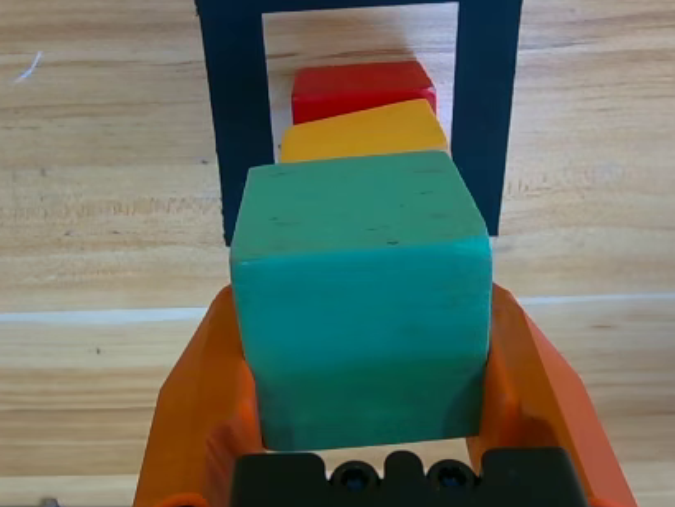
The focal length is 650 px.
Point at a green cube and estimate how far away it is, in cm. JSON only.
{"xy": [358, 295], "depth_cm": 11.0}
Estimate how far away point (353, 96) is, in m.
0.188
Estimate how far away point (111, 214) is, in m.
0.240
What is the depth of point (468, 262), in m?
0.107
